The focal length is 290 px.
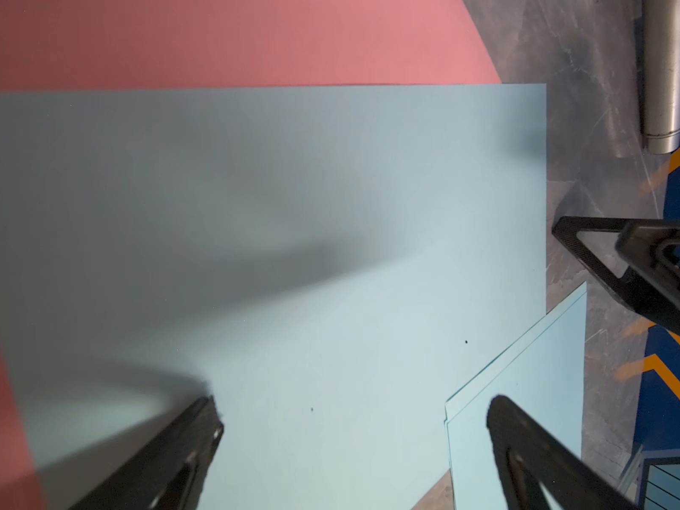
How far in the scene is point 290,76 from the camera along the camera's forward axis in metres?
0.100

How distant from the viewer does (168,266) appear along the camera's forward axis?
0.090 metres

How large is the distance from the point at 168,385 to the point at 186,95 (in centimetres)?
8.3

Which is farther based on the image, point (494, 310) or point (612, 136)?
point (612, 136)

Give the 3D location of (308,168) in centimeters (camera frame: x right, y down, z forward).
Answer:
(-1.2, -3.1, 10.8)

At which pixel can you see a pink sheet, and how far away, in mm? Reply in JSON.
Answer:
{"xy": [221, 40], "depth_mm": 88}

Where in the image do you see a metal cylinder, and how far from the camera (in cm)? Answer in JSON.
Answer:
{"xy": [666, 75], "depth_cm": 25.8}

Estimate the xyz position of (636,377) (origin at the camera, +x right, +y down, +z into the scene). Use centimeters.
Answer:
(47.2, 18.1, 43.2)

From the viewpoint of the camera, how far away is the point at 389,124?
124 millimetres

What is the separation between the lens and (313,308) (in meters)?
0.117

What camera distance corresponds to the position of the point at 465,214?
158 millimetres

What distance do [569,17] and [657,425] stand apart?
2.245 feet

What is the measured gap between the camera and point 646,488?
52.8 cm

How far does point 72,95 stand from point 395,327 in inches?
5.35

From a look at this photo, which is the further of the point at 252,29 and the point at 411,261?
the point at 411,261

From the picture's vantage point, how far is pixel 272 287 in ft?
0.351

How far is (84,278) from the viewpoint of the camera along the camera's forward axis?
3.16 inches

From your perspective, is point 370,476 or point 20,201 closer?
point 20,201
